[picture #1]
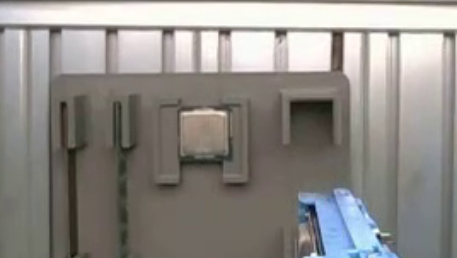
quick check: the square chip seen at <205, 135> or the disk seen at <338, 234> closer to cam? The disk
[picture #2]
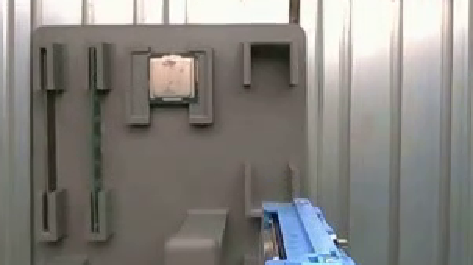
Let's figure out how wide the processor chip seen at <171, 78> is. 3.4 cm
